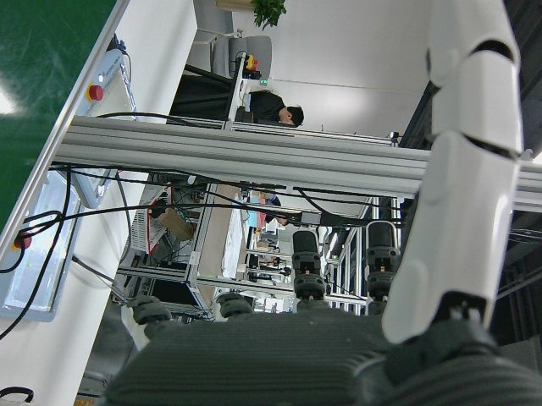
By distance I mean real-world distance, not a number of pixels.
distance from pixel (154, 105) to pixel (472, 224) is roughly 112.0 centimeters
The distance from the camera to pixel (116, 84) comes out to 87.5 centimeters.
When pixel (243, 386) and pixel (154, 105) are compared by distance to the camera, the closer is pixel (243, 386).
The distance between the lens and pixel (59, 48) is 35.2 centimeters.
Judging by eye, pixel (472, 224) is 7.4 centimeters from the camera.
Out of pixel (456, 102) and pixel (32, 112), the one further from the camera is pixel (32, 112).
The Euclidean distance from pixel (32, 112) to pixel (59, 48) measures 6.9 centimeters.
